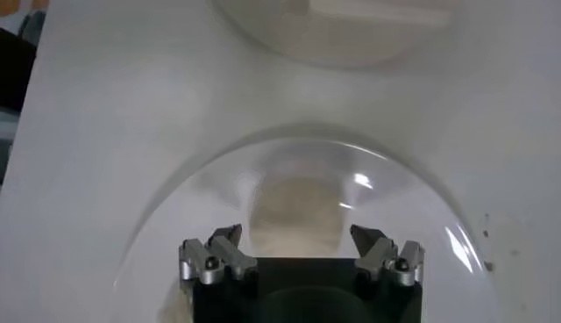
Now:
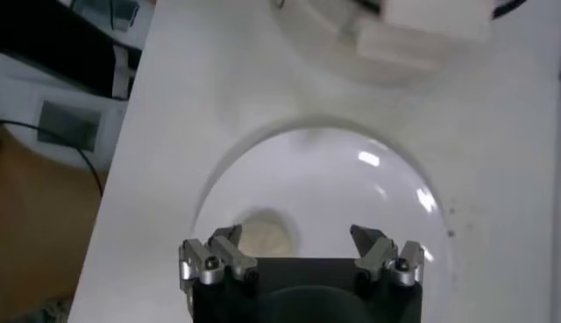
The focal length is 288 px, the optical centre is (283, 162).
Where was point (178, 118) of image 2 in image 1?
[89, 144]
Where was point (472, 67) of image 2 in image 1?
[489, 28]
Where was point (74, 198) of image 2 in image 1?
hidden
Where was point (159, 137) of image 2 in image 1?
[64, 174]
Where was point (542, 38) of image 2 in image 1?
out of view
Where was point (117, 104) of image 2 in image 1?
hidden
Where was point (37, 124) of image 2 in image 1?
out of view
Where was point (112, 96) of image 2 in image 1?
hidden
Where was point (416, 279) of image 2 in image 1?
on the gripper
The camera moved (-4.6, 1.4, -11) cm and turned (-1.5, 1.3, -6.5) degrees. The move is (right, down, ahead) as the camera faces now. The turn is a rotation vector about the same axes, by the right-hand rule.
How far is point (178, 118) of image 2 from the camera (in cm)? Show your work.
Same point in image 1: (89, 144)
Lens distortion: small
Corrected for the turn = (89, 144) rotated by (1.5, -1.3, 6.5) degrees = (83, 113)
Disparity in x = 83 - 178 = -95 px
Pixels from centre = 83 - 283 = -200 px
Depth = (focal length * move right - pixels from centre * move ahead) / disparity = (288 * (-4.6) - (-200) * (-11)) / (-95) = (-1324.8 - 2200) / (-95) = -3524.8 / (-95) = 37.1 cm
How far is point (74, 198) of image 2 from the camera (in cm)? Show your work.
Same point in image 1: hidden, so can't triangulate
Depth: about 105.5 cm
